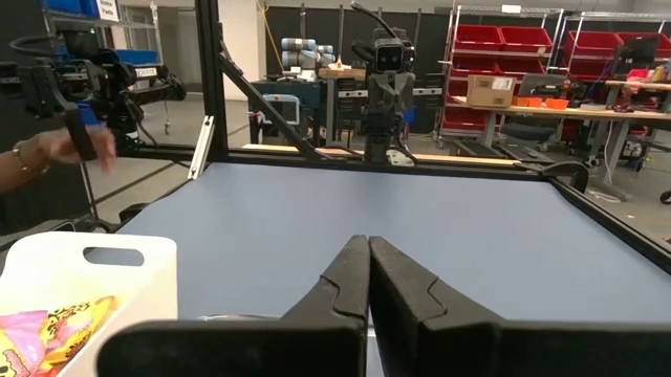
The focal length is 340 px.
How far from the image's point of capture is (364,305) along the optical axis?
0.211ft

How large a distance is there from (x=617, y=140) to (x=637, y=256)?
11.863ft

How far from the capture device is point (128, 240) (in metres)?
0.299

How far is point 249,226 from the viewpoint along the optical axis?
0.494 meters

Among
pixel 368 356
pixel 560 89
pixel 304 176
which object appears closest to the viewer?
pixel 368 356

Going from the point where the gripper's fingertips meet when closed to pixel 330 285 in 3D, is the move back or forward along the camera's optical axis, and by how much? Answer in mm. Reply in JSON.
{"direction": "back", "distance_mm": 37}

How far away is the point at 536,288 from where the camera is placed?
0.386 metres

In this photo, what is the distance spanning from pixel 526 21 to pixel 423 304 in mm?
4842

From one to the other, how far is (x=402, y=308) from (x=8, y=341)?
11.62 inches

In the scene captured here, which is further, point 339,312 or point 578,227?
point 578,227

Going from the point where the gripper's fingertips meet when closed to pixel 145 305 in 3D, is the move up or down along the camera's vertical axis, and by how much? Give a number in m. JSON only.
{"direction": "down", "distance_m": 0.065}

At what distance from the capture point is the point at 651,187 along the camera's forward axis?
3.226m

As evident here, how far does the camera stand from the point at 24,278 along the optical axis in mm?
287

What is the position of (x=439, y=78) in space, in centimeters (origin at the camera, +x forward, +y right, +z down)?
(58.2, 17.2, -19.2)

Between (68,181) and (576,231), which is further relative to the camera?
(68,181)

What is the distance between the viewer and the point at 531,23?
12.833 ft

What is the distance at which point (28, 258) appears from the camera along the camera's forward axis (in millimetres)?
288

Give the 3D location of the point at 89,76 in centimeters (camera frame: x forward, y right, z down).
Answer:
(55.8, -41.3, -18.8)

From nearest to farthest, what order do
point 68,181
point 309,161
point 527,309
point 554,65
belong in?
point 527,309, point 309,161, point 68,181, point 554,65

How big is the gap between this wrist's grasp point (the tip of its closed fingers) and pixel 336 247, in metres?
0.346

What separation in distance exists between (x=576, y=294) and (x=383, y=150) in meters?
0.454

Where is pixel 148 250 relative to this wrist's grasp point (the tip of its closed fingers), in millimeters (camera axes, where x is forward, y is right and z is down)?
(191, -179, 35)

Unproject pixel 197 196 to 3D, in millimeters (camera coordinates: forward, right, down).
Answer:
(591, -246, 10)

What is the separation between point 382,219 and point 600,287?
0.285m

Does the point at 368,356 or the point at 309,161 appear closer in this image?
the point at 368,356

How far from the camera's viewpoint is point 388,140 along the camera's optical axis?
2.425 feet

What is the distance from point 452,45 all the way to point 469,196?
12.789 feet
